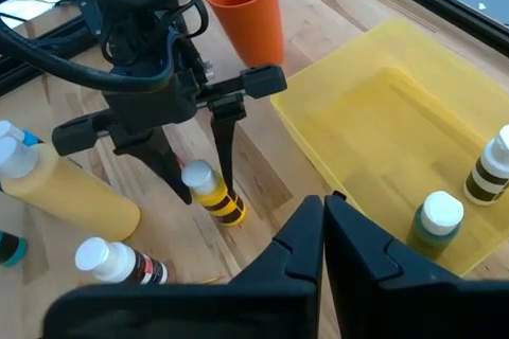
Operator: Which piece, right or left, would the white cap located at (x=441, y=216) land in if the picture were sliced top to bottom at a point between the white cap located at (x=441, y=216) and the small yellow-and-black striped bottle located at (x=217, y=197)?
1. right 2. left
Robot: 1.
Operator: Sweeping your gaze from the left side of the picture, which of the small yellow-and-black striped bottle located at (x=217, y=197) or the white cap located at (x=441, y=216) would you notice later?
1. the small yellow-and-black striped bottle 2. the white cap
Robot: 2.
